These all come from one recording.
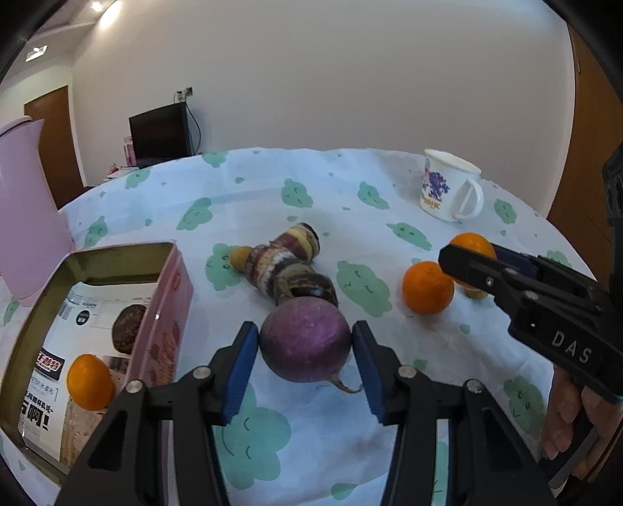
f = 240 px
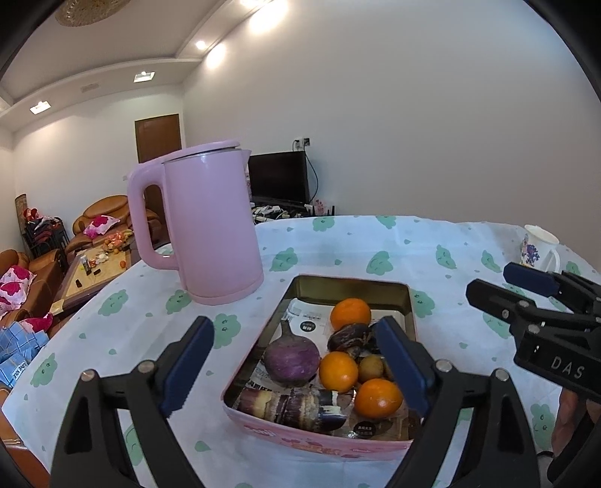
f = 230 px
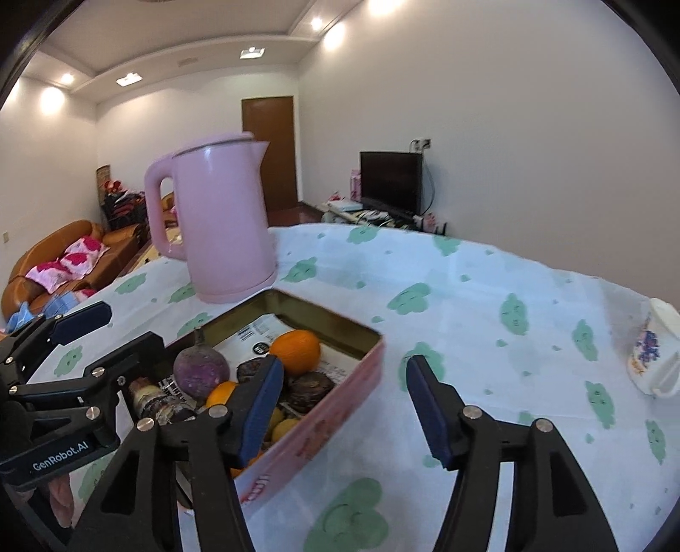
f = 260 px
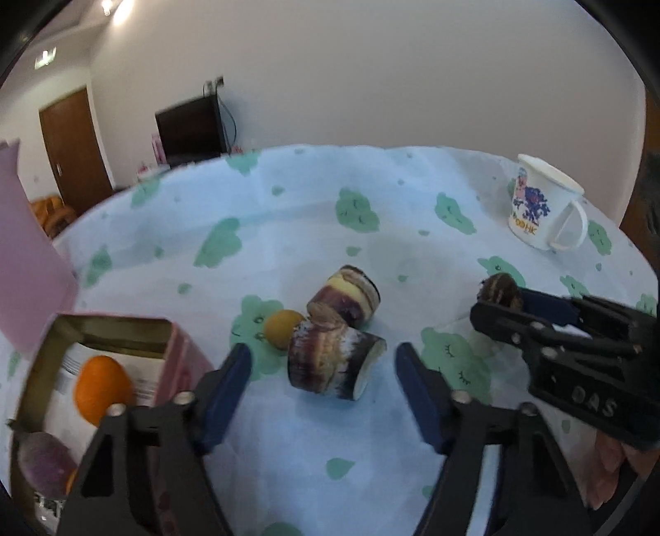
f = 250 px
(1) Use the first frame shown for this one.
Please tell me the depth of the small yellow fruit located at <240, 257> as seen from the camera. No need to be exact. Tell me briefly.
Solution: Somewhere near 206 mm.
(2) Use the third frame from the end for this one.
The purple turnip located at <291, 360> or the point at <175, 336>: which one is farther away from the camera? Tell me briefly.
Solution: Probably the point at <175, 336>.
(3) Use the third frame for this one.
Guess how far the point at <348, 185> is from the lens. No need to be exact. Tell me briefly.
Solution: About 2675 mm from the camera.
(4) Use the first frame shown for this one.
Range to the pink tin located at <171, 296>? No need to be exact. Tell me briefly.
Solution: Close to 147 mm.
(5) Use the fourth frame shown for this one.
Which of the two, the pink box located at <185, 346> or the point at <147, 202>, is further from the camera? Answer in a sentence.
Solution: The point at <147, 202> sits farther back.
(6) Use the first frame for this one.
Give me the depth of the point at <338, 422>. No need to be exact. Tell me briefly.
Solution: Approximately 118 mm.
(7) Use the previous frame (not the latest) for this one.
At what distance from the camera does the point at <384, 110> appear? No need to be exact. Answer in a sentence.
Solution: The camera is 1789 mm from the point at <384, 110>.
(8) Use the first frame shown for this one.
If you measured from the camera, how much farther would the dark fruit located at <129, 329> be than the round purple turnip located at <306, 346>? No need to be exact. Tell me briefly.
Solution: Estimated 24 mm.
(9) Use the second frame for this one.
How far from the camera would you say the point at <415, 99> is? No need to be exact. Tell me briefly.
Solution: Depth: 1016 mm.
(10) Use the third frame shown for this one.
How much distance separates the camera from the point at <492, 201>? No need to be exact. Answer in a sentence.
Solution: I'd estimate 1236 mm.
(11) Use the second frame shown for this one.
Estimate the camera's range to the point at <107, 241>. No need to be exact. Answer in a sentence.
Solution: Its depth is about 1553 mm.
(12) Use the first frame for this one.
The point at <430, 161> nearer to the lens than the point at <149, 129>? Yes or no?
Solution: Yes.
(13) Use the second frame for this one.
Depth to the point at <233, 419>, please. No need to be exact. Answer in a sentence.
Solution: Its depth is about 138 mm.
